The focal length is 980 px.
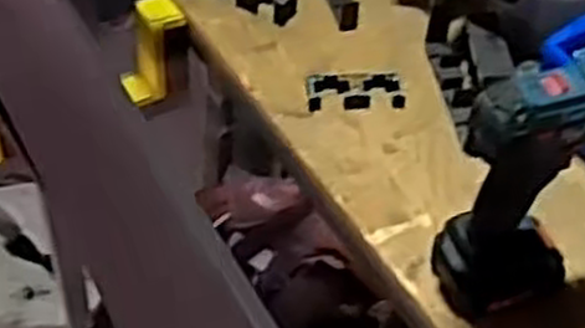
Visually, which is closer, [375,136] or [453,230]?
[453,230]

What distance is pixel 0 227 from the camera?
164.5cm

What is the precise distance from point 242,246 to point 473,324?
0.692 metres

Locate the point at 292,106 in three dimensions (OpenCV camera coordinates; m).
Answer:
(0.000, -0.054, 0.914)

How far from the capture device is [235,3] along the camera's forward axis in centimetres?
101.0

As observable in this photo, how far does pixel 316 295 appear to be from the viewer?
4.780 feet

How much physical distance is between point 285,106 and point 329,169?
8.7 cm

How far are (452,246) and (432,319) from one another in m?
0.059

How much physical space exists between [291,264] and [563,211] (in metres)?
0.651

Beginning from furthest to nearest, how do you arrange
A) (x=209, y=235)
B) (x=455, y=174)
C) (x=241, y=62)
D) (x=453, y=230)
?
(x=209, y=235), (x=241, y=62), (x=455, y=174), (x=453, y=230)

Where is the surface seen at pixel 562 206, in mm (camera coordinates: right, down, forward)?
(231, 37, 848)

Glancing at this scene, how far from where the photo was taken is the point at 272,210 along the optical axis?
143.6cm

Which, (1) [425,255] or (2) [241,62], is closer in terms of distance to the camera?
(1) [425,255]

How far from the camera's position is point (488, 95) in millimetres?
638

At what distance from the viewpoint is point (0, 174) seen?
39.82 inches

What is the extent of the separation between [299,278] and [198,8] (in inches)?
22.10

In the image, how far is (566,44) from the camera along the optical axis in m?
0.873

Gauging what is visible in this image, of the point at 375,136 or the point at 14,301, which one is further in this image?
the point at 14,301

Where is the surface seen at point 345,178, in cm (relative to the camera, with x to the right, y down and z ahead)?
(4.7, 1.2, 85.8)

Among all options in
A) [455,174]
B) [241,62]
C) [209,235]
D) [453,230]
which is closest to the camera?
[453,230]

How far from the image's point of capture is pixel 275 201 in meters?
1.438

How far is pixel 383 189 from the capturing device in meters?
0.853

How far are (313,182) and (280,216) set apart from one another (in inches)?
23.21
